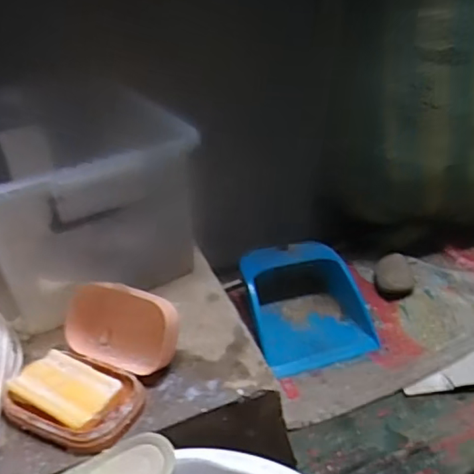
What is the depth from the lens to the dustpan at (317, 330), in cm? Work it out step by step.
Edges: (291, 244), (325, 367)
Actual size across the line of sight ~ 26.4 cm
Size in pixels = sqrt((325 - 291)**2 + (367 - 244)**2) = 128 px
Focal length ~ 530 px
Depth = focal length * actual size / size in pixels = 530 * 26.4 / 128 = 109.3 cm
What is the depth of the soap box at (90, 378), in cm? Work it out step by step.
Edges: (151, 293), (43, 440)
Actual size across the line of sight ~ 20.1 cm
Size in pixels = sqrt((151 - 43)**2 + (440 - 293)**2) = 182 px
Depth = focal length * actual size / size in pixels = 530 * 20.1 / 182 = 58.5 cm
